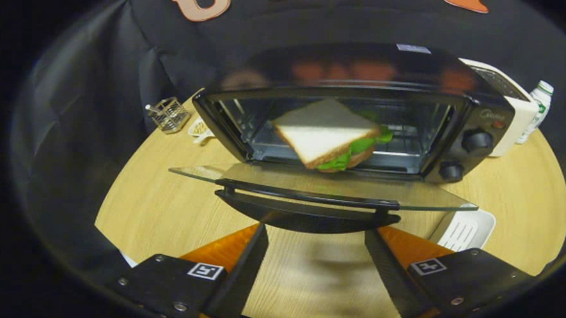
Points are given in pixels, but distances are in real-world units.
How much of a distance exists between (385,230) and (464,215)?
6.93 inches

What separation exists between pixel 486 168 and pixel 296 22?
0.64m

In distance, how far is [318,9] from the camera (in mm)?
427

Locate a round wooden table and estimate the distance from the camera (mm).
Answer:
[154, 204], 399 mm

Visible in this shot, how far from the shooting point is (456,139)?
15.5cm

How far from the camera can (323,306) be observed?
0.20 m

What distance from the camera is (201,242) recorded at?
1.005ft

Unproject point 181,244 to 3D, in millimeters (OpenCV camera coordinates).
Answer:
(-186, 170, 311)

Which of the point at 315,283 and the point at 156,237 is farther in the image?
the point at 156,237

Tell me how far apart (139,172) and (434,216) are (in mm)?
691

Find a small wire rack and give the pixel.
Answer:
(169, 113)

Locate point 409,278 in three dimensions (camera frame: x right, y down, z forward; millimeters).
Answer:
(53, 62, 65)

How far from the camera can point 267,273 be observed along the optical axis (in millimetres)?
246

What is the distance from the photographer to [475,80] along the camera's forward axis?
140mm

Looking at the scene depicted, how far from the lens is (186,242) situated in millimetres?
311

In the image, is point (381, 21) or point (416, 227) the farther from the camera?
point (381, 21)

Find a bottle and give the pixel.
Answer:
(542,100)

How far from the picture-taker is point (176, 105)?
60.3 centimetres

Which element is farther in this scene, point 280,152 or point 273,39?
point 273,39

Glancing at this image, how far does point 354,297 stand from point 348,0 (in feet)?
2.30

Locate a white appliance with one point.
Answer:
(520,118)

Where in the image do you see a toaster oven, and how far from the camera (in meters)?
(462,108), 0.129 meters
